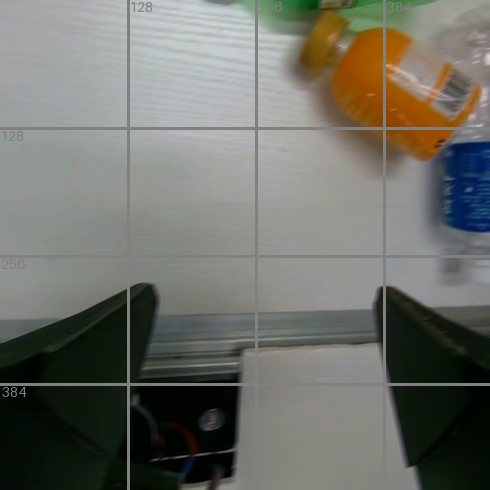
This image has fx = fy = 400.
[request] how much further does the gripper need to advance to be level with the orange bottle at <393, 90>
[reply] 6.1 in
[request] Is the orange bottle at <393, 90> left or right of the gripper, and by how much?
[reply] 3.0 in to the right
